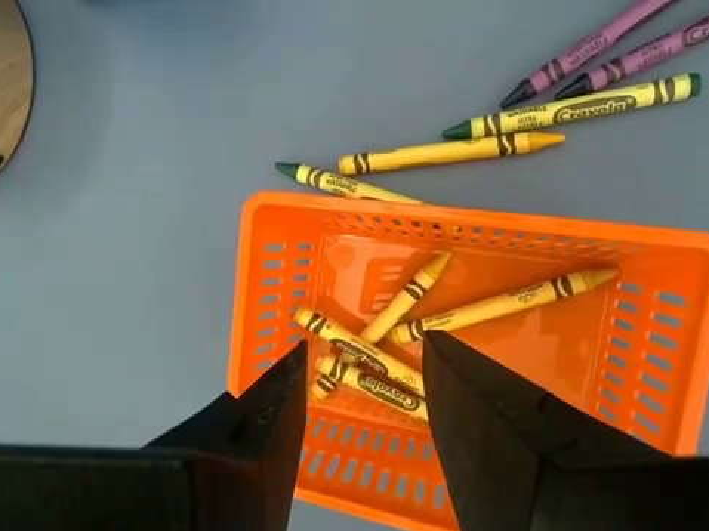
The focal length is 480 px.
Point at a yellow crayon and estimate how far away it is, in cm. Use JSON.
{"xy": [563, 287], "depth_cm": 18.9}
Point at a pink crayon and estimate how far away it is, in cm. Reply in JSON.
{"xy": [678, 39], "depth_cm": 17.4}
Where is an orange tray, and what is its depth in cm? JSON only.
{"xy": [612, 346], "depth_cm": 18.8}
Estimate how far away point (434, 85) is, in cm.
20.8
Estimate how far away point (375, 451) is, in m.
0.20
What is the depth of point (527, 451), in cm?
6.1
